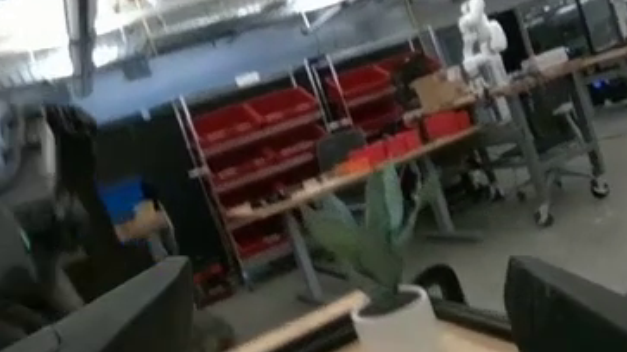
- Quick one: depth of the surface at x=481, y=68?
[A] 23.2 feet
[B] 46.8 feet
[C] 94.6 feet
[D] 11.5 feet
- [D] 11.5 feet
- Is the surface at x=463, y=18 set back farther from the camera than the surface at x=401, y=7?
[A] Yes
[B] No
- [B] No
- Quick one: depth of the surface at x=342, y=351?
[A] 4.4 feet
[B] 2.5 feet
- [B] 2.5 feet
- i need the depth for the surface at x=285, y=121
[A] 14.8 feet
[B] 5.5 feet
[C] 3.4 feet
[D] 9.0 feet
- [A] 14.8 feet
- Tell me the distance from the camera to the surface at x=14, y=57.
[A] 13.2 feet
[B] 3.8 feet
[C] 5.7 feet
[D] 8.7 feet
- [A] 13.2 feet
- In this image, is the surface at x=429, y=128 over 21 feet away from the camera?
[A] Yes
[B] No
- [B] No
